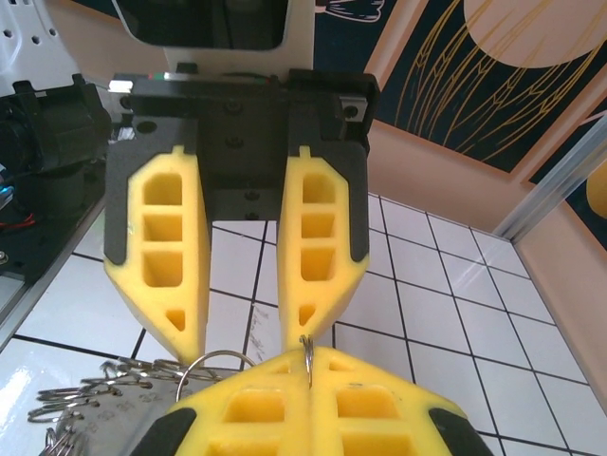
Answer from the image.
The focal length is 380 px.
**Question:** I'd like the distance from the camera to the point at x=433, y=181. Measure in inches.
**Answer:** about 29.1 inches

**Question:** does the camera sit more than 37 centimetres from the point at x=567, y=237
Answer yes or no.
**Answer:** yes

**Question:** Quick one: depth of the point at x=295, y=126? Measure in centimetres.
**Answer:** about 12.4 centimetres

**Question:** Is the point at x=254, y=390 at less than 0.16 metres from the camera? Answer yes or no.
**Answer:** yes

